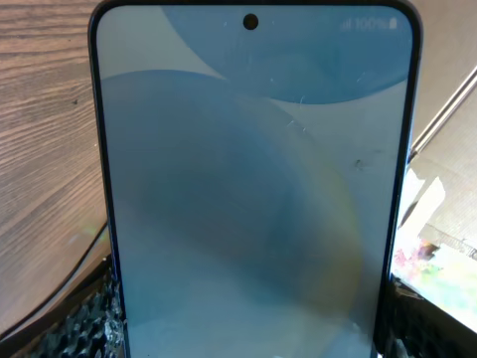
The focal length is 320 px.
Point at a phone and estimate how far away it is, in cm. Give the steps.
Pixel: (254, 92)
Edge pixels: (104, 179), (401, 179)
Size in pixels = 401 - 104 = 297 px
Actual size: about 7.6 cm
Depth = focal length * actual size / size in pixels = 320 * 7.6 / 297 = 8.2 cm
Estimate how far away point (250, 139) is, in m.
0.08
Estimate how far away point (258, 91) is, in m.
0.08
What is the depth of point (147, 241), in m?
0.09
